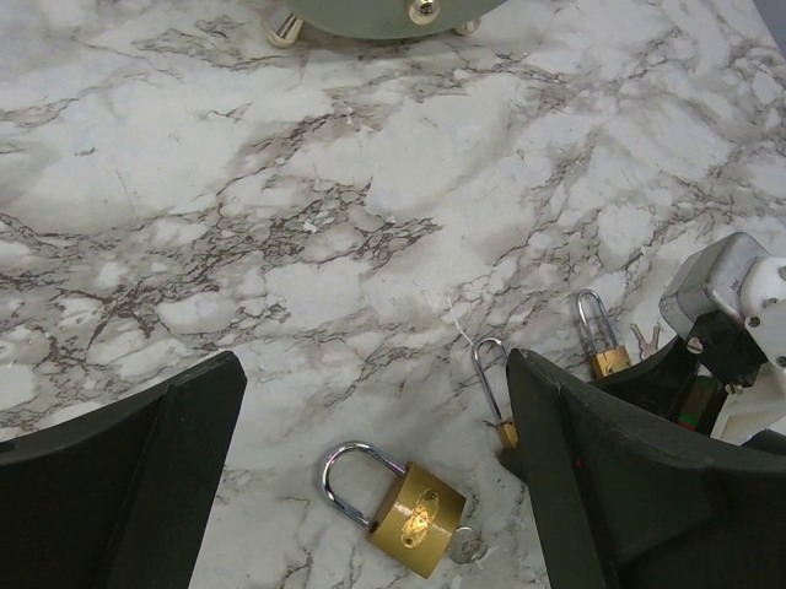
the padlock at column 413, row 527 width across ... 4 cm
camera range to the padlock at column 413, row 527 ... 26 cm
